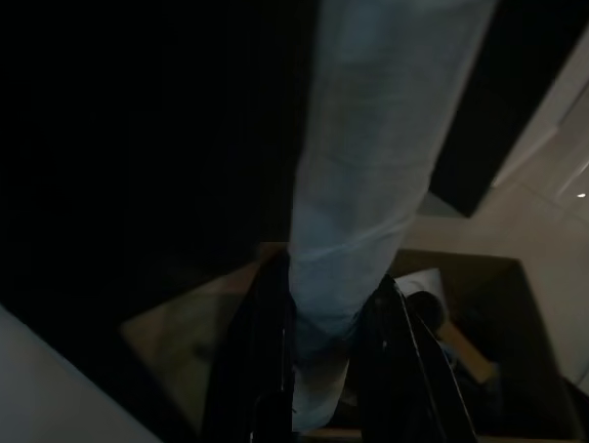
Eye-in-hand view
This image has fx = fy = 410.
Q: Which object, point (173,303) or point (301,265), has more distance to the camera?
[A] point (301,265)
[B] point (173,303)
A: [B]
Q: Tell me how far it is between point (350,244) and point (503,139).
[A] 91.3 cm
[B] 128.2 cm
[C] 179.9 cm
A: [A]
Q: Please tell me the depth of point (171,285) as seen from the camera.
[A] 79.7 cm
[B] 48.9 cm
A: [A]
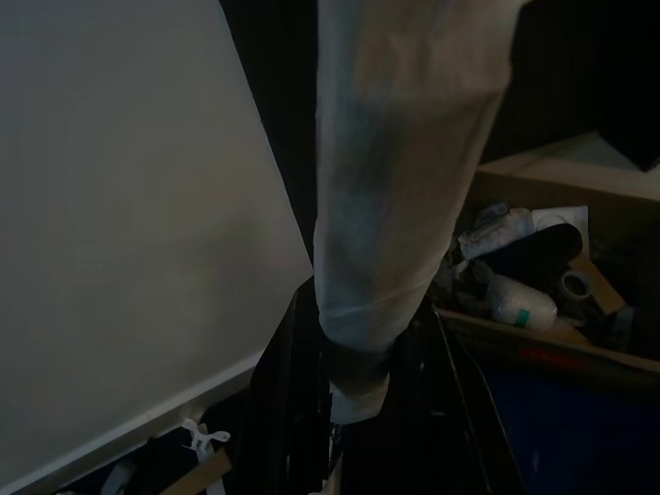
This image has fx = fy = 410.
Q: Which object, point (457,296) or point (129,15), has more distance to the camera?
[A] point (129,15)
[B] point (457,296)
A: [B]
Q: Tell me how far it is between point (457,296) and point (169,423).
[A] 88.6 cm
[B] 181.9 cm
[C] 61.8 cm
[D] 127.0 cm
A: [C]
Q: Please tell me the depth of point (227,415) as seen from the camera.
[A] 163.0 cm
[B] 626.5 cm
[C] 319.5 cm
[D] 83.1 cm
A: [D]
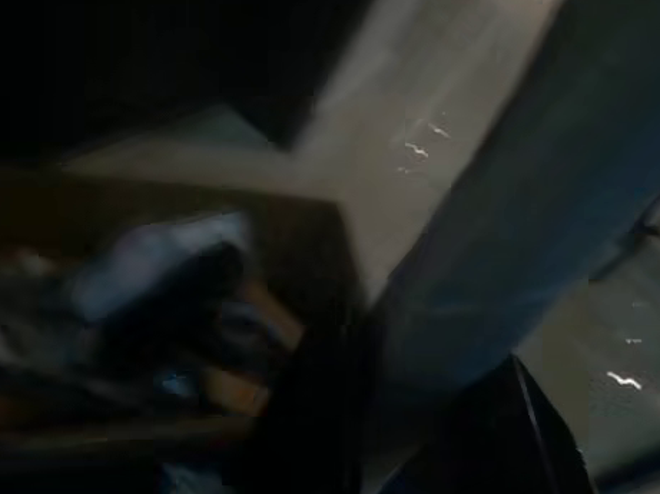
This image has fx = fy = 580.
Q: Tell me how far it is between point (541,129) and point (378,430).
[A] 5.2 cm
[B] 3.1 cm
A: [A]
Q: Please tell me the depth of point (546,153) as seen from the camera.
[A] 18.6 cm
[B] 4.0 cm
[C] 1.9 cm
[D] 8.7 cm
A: [D]
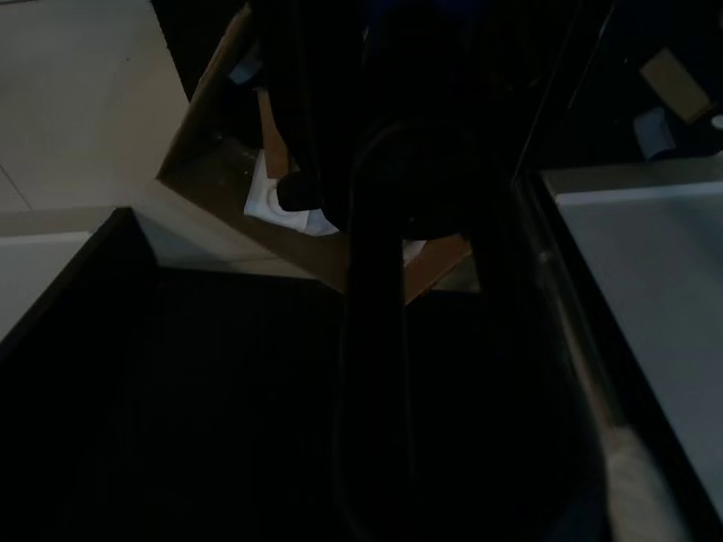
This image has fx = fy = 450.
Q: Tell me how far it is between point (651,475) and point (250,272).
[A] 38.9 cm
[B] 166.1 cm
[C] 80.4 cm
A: [C]
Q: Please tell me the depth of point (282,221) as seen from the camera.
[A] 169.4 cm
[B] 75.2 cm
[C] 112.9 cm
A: [B]
